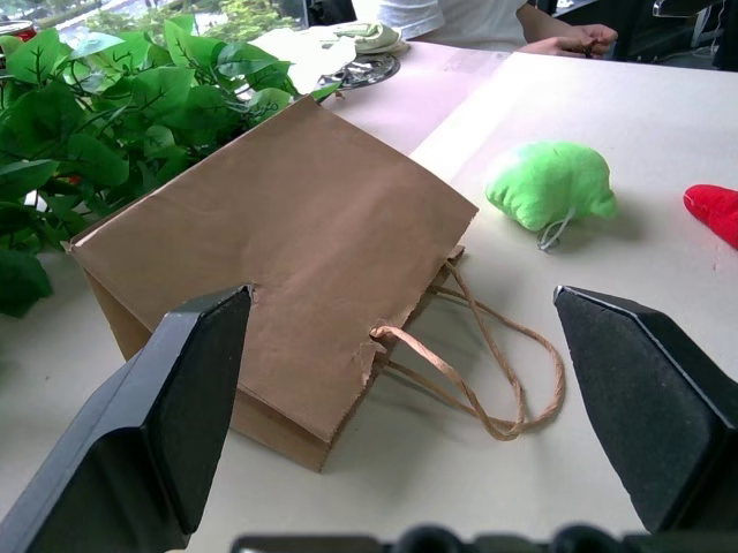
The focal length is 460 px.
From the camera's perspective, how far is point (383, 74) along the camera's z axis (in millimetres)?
634

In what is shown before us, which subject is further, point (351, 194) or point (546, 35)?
point (546, 35)

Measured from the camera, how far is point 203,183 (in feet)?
0.790

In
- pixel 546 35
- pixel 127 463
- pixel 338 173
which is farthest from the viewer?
pixel 546 35

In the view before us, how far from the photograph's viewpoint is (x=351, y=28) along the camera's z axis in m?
0.648

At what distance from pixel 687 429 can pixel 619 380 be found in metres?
0.017

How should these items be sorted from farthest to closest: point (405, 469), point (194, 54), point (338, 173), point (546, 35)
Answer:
point (546, 35) → point (194, 54) → point (338, 173) → point (405, 469)

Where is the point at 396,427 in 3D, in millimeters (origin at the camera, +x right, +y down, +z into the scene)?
(11, 76, 232)

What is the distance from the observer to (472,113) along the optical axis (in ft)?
1.667

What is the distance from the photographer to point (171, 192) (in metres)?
0.230

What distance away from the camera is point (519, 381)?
9.80 inches

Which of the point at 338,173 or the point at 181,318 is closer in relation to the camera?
the point at 181,318

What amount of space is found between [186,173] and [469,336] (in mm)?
185

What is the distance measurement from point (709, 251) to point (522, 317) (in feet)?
0.464

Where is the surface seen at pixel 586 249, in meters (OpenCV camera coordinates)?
(0.148, -0.022, 0.318)

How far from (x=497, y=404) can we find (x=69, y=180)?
15.16 inches

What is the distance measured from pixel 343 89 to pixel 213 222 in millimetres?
443

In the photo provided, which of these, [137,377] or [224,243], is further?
[224,243]

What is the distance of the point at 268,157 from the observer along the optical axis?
0.270 metres

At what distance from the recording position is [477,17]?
850mm

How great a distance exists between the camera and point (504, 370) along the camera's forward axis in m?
0.253

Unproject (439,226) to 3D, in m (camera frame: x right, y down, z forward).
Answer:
(0.042, -0.034, 0.289)

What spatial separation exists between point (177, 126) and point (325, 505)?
356mm
